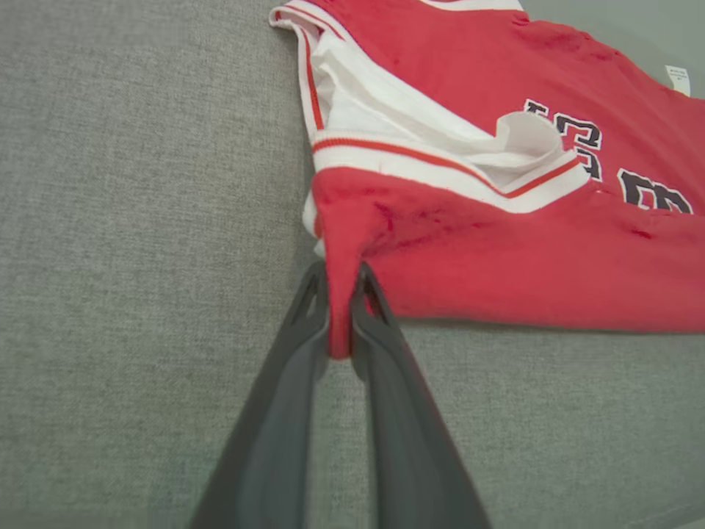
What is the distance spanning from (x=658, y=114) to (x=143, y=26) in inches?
14.66

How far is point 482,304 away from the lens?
0.514ft

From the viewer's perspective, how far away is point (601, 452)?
17.6 cm

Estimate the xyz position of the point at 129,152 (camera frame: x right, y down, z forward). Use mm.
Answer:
(-84, -42, 126)

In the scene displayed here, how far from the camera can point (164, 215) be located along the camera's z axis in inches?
4.89

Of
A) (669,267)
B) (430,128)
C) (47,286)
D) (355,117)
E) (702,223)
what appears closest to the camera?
(47,286)

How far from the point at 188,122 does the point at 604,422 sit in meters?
0.236

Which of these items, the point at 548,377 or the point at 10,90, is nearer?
the point at 10,90

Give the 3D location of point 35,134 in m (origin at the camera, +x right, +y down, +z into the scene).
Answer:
(-0.113, -0.047, 0.115)

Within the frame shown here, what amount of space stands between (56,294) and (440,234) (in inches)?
5.44

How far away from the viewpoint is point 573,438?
0.559ft

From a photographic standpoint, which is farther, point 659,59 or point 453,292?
point 659,59

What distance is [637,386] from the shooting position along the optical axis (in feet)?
0.637

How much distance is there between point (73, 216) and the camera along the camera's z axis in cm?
11.3

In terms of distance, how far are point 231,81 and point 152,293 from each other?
99 mm

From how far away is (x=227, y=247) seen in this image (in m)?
0.130

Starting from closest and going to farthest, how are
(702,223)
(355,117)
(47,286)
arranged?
1. (47,286)
2. (355,117)
3. (702,223)

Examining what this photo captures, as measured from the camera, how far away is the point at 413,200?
0.121m

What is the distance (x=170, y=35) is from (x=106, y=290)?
0.383ft

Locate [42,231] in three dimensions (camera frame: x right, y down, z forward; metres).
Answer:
(-0.102, -0.011, 0.108)

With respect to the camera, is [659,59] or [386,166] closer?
[386,166]

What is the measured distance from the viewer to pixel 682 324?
214mm

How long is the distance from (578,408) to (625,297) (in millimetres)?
65
